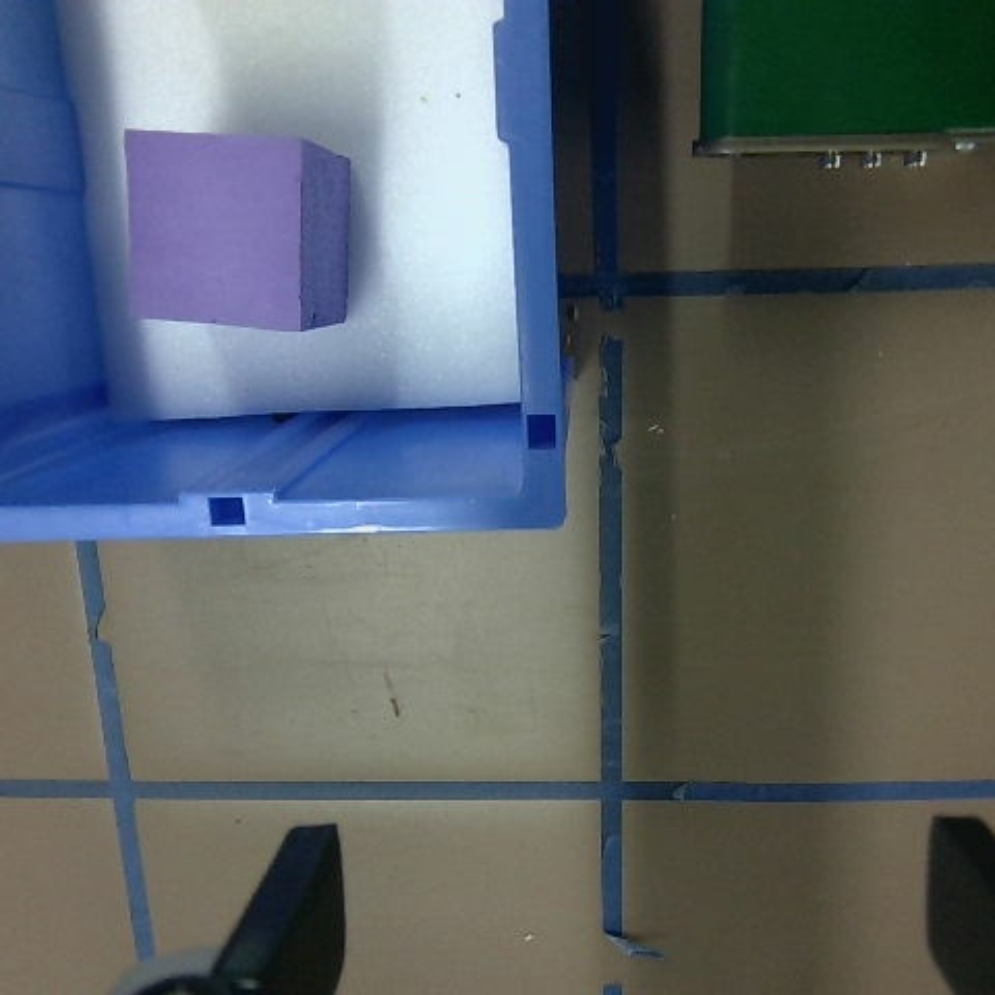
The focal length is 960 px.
The distance between the lens and the purple block located at (x=226, y=229) is 31 centimeters.
A gripper closing on the purple block located at (x=226, y=229) needs an opening of about 8 centimeters.
